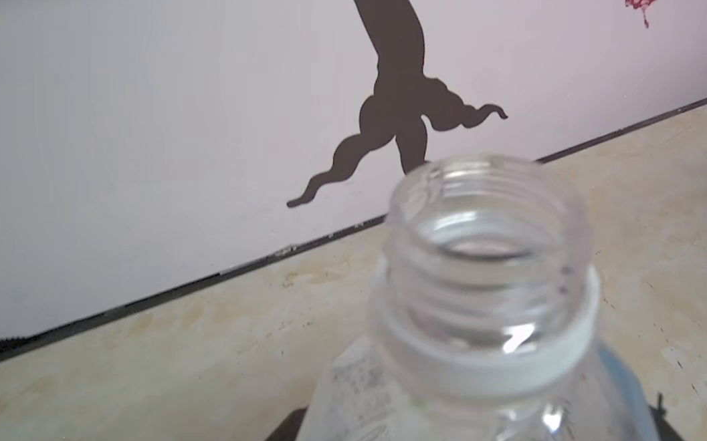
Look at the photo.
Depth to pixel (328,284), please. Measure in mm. About 383 mm.
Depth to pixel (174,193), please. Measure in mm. About 426 mm.
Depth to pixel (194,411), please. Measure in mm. About 315 mm.
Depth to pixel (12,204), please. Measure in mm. About 401 mm.
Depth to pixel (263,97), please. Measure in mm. About 413 mm.
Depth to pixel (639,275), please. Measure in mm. About 313 mm.
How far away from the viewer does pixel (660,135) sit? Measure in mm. About 475 mm.
